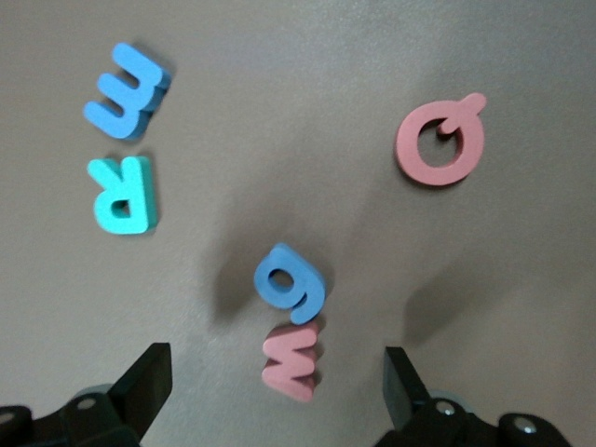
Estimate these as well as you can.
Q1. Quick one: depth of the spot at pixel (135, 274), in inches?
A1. 6.8

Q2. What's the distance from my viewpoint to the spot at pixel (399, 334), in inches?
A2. 6.3

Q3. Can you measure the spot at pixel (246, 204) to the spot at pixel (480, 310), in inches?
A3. 4.4

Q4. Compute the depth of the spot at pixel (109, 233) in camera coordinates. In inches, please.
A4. 6.7

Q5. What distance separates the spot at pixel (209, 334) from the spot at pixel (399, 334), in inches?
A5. 3.5

